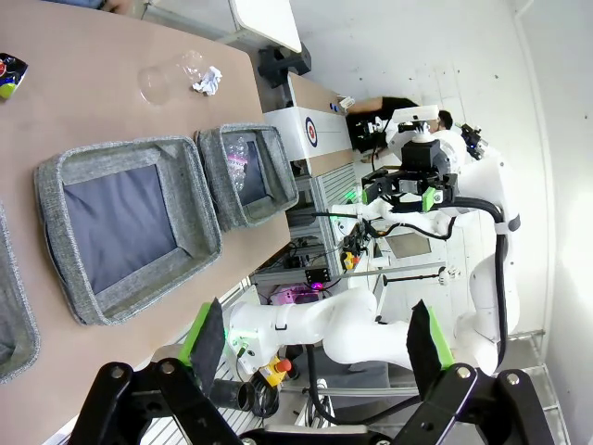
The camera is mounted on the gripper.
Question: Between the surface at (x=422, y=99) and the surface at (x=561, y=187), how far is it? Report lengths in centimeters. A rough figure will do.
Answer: About 134 cm

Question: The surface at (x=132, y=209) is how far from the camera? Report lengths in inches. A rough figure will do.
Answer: About 20 in

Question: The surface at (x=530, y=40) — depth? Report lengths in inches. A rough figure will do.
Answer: About 75 in

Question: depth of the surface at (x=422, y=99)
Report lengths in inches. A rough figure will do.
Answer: About 95 in

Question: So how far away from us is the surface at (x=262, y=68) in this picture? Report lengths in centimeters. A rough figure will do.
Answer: About 168 cm

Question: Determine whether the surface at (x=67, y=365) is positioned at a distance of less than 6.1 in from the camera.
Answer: No

